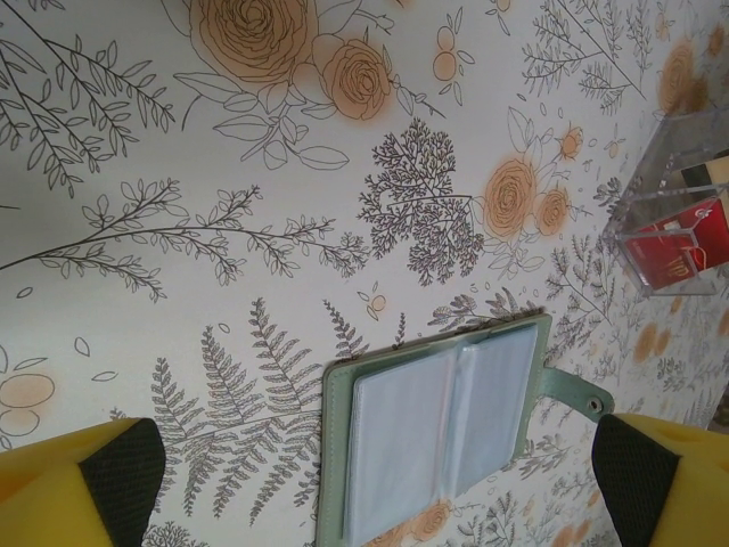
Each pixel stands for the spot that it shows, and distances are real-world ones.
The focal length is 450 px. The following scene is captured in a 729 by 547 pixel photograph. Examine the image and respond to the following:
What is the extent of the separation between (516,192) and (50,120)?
0.644 ft

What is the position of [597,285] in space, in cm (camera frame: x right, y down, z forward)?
(16.1, 0.8, 30.9)

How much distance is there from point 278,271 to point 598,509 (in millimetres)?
459

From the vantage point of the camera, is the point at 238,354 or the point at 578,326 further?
the point at 578,326

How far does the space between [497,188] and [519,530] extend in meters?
0.285

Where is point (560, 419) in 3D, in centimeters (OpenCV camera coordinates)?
(14.7, 11.1, 33.6)

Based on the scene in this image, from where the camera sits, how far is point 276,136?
148 millimetres

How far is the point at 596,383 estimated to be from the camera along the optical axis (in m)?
0.355

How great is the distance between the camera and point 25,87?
0.108 m

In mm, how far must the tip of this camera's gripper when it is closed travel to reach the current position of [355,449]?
116

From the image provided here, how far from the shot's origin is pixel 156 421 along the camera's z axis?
5.98 inches

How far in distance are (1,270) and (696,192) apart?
34.2 centimetres

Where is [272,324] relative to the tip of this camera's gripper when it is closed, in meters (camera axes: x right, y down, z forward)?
(-0.038, -0.015, 0.074)

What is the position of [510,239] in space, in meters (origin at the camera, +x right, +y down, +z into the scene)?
(0.076, -0.018, 0.238)

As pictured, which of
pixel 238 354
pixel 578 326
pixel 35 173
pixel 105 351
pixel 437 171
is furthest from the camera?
pixel 578 326

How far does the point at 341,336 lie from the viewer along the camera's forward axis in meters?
0.189

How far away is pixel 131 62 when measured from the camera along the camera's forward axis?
0.119 m

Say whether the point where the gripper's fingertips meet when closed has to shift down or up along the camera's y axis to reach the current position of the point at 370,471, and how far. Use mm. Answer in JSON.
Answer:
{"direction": "down", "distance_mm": 59}

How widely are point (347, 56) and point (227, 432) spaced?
0.146m

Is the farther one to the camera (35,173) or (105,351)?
(105,351)

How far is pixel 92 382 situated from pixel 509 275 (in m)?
0.200

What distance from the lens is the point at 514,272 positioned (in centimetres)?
24.8

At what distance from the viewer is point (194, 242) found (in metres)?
0.142

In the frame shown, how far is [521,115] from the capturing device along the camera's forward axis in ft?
0.705

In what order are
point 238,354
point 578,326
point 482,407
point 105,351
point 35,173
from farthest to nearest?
point 578,326 > point 482,407 > point 238,354 > point 105,351 > point 35,173

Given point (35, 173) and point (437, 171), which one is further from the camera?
point (437, 171)

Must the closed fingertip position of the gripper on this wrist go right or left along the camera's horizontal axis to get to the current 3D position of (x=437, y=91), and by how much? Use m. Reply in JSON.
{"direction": "right", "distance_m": 0.027}
